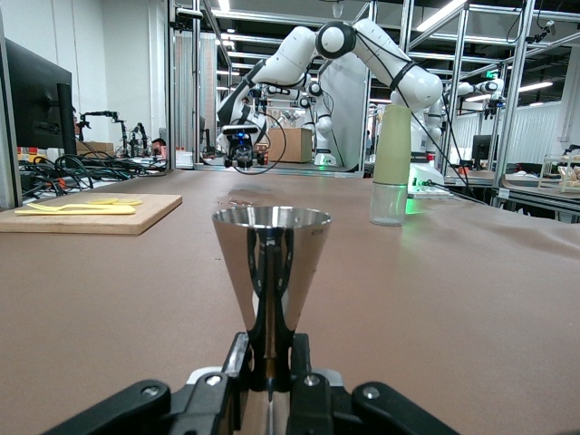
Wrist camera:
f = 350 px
- depth of point (474, 312)
I need it in meters.
- around 0.328 metres
- Distance from camera to point (304, 361) minus distance to point (299, 392): what is it (meters)?
- around 0.024 metres
- The jigger at (273, 263) — depth (meters)?
- around 0.123 metres
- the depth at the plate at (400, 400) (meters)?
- I don't see any plate in this image.
